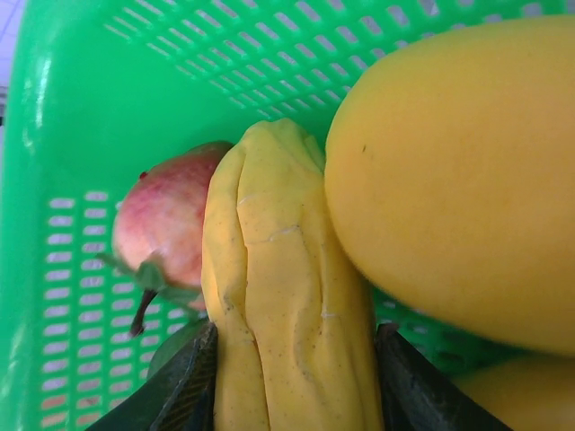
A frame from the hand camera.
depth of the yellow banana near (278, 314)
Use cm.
8.0cm
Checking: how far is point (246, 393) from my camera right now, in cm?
7.7cm
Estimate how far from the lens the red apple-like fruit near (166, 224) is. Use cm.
11.6cm
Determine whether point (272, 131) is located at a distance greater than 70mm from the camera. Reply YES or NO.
YES
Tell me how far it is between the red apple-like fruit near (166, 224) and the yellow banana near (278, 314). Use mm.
56mm
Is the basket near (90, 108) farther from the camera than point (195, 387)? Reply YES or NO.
YES
